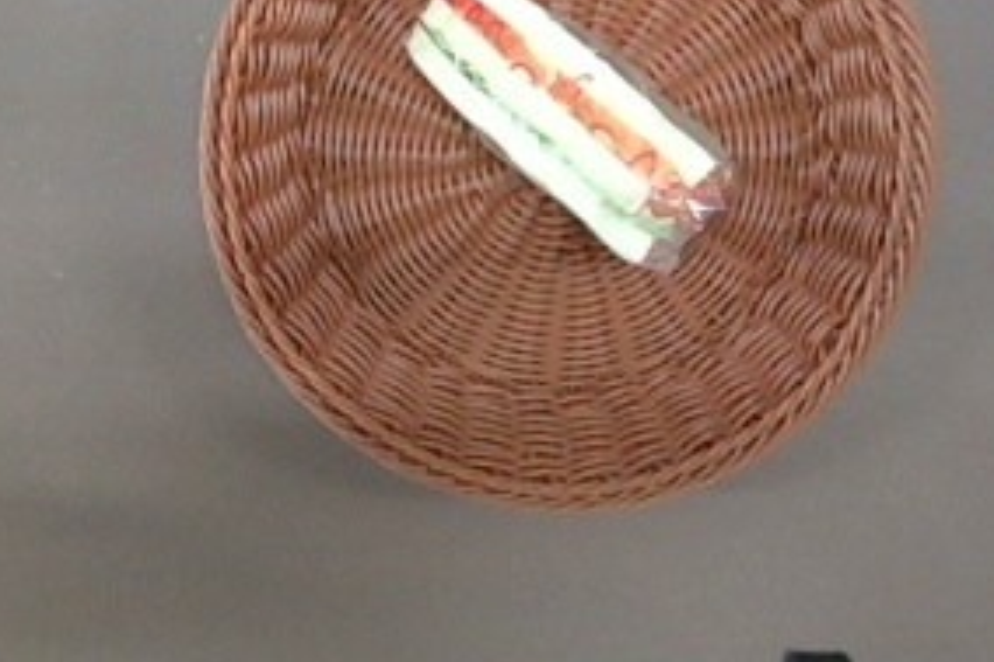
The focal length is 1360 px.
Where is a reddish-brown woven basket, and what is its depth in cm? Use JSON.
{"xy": [449, 320], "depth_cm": 59.8}
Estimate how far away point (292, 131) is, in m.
0.572
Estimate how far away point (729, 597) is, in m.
0.637
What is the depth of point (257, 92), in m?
0.548
